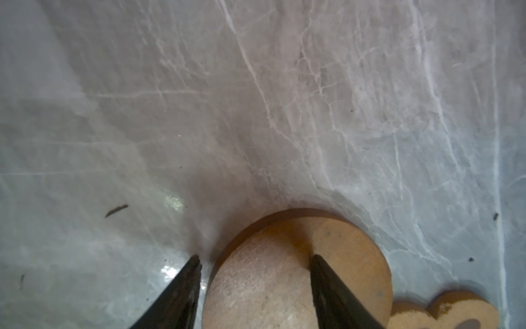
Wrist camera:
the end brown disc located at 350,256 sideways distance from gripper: 5.2 cm to the right
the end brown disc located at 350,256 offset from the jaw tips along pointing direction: 0.6 cm
